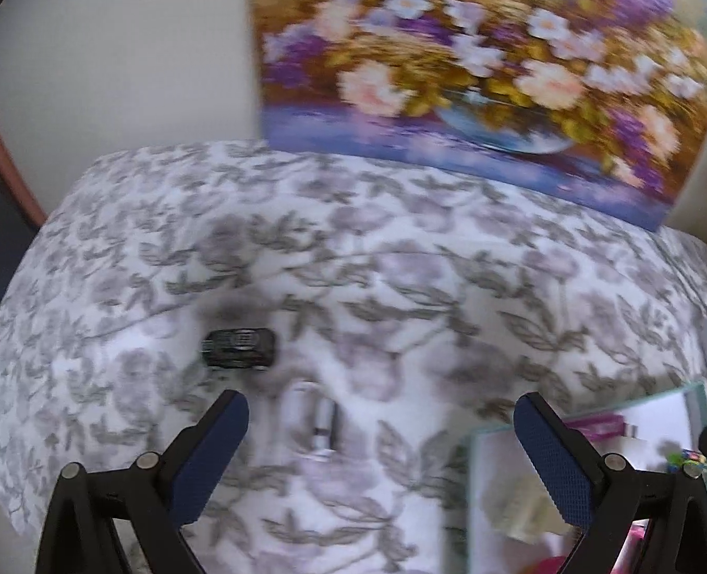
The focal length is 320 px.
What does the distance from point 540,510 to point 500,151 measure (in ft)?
1.203

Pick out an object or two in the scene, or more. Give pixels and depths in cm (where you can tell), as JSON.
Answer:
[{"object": "flowered bedspread", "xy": [373, 255], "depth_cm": 29.3}, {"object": "watch", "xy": [316, 424]}, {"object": "toy car", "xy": [240, 349], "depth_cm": 23.9}]

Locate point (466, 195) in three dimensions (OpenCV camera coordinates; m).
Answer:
(0.130, -0.108, 0.346)

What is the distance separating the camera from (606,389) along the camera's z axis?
8.52 inches

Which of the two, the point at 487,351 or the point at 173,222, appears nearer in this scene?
the point at 487,351

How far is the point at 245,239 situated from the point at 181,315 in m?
0.107

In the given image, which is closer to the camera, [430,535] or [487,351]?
[430,535]

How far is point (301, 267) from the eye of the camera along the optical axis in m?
0.299

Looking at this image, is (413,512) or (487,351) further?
(487,351)

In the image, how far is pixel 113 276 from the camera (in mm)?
322

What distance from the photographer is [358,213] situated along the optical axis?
0.338 meters

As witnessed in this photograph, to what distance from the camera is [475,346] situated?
25.0 centimetres

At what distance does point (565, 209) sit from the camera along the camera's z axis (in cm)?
33.2

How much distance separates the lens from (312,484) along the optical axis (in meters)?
0.205

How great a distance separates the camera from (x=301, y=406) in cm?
23.7

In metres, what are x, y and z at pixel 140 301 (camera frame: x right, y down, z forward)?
(-0.238, 0.014, 0.300)

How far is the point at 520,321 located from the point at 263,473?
253 mm

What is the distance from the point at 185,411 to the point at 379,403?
168mm
